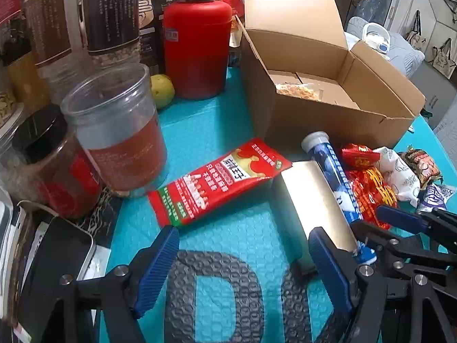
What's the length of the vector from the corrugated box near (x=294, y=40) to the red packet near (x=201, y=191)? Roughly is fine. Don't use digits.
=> Thirty-four centimetres.
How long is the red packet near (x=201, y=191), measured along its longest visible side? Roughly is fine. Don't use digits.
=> Thirteen centimetres.
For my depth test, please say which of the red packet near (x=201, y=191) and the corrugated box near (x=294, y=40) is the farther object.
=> The corrugated box.
